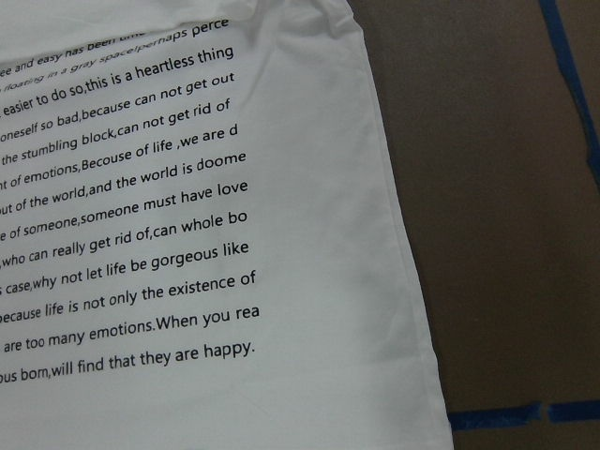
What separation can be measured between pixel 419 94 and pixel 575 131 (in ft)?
0.33

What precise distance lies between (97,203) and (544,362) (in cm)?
32.8

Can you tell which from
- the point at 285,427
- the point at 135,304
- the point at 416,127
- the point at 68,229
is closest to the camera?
the point at 285,427

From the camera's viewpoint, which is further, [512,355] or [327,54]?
[327,54]

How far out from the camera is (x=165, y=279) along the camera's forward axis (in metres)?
0.31

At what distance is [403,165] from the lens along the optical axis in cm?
29.0

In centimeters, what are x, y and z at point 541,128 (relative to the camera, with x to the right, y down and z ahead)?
(15.2, -6.0, 27.4)

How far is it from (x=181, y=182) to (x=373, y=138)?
0.478 ft

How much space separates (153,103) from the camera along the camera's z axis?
349 millimetres

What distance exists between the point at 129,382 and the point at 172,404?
3.7 cm

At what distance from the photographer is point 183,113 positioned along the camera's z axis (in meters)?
0.34

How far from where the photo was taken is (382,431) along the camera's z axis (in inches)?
10.15

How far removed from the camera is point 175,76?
34.8 centimetres

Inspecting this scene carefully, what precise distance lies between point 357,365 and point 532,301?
0.362ft

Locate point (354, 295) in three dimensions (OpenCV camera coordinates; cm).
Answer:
(3.4, 4.6, 27.9)

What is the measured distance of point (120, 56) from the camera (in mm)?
359

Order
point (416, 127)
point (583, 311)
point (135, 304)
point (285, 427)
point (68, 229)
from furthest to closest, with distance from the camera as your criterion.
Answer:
point (68, 229) → point (135, 304) → point (416, 127) → point (285, 427) → point (583, 311)

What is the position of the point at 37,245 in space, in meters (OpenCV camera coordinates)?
(-0.211, 0.017, 0.346)

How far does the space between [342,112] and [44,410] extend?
0.998 ft

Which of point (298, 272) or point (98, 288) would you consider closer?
point (298, 272)

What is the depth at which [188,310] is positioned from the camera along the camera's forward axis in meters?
0.30

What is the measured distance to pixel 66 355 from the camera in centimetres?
31.9
